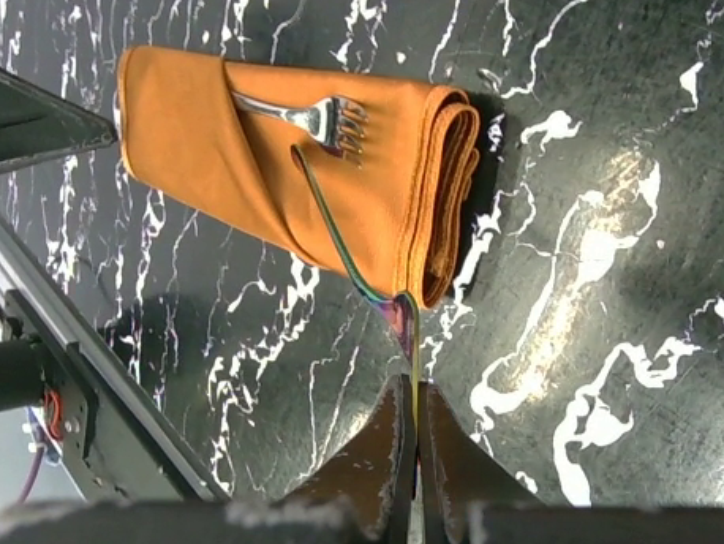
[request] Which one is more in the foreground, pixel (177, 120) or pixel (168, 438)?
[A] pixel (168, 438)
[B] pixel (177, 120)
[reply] [B]
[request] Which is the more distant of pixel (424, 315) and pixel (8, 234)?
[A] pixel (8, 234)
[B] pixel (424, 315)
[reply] [A]
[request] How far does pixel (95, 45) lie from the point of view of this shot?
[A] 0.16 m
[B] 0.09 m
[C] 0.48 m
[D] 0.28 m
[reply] [C]
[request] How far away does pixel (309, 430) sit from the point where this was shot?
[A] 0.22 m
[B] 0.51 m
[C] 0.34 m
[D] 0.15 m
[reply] [C]
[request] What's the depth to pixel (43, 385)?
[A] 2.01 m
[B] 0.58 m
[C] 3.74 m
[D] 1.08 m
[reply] [B]
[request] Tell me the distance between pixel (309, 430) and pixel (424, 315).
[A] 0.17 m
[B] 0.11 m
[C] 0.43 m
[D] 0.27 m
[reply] [B]
